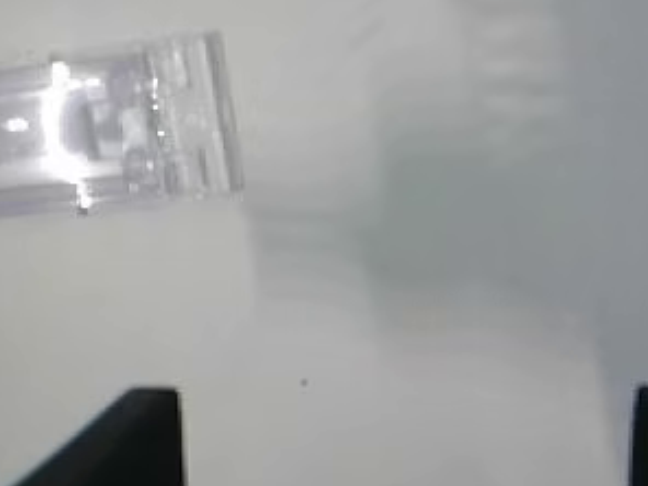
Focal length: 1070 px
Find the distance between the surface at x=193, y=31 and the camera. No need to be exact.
around 10 in
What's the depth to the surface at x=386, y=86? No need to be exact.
around 10 in
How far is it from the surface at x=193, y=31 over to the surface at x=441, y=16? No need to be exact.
around 2 in
